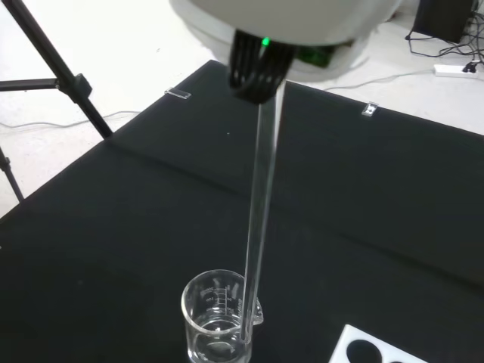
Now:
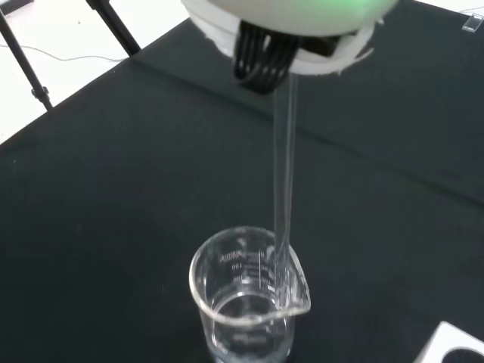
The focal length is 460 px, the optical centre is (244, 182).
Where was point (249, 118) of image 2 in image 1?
[208, 188]
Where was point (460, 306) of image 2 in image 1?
[365, 321]
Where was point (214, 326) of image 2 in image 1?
[196, 339]
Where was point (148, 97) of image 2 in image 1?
[125, 173]
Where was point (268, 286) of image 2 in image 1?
[232, 314]
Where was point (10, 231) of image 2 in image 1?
[23, 286]
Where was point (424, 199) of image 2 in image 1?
[339, 246]
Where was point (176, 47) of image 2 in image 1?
[144, 131]
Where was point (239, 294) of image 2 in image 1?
[211, 321]
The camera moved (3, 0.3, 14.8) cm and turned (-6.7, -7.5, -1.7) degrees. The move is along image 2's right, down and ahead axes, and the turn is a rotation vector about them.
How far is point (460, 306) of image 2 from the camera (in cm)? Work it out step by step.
In image 1: (365, 321)
Lens distortion: small
With the camera's turn undone = (365, 321) rotated by (6.7, 7.5, 1.7) degrees = (424, 273)
Shift in x = 424 - 460 = -36 px
Pixels from centre = 424 - 244 = 180 px
Depth = (focal length * move right - pixels from centre * move ahead) / shift = (460 * 3 - 180 * 14.8) / (-36) = (1380 - 2664) / (-36) = -1284 / (-36) = 35.7 cm
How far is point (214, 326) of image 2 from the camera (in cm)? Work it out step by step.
In image 1: (196, 339)
Lens distortion: small
With the camera's turn undone = (196, 339) rotated by (6.7, 7.5, 1.7) degrees = (253, 280)
Shift in y = 280 - 326 = -46 px
Pixels from centre = 280 - 182 = 98 px
Depth = (focal length * move down - pixels from centre * move ahead) / shift = (460 * 0.3 - 98 * 14.8) / (-46) = (138 - 1450.4) / (-46) = -1312.4 / (-46) = 28.5 cm
